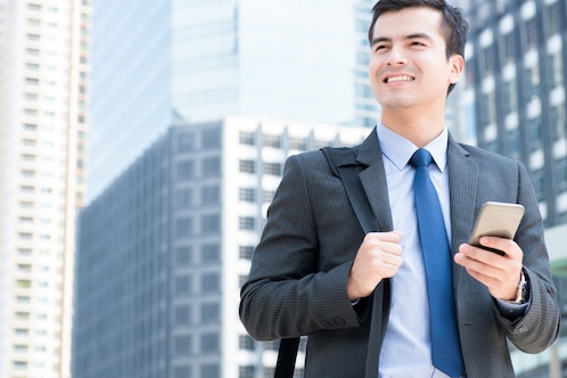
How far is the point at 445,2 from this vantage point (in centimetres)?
273

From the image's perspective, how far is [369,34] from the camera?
2.74 meters

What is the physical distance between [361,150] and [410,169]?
130 mm

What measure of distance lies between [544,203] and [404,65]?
2091 inches

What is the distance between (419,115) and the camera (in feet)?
8.79

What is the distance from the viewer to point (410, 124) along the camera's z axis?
106 inches

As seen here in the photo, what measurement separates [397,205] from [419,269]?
181 mm

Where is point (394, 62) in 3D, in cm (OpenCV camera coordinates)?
(26, -30, 260)

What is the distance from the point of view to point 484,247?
7.34ft

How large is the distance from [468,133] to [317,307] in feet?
201

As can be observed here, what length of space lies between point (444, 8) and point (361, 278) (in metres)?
0.78

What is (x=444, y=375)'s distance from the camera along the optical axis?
7.70 ft

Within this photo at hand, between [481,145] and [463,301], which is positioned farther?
[481,145]

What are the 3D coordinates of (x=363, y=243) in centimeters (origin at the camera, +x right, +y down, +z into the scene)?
(16, 11, 228)

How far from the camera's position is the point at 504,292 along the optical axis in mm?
2306

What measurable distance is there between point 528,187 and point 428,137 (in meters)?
0.28

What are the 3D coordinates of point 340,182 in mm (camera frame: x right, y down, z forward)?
(134, -15, 2601)

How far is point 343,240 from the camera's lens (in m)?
2.54

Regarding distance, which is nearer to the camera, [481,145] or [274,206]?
[274,206]

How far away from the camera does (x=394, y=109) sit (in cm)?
267

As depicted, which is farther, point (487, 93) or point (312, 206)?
point (487, 93)
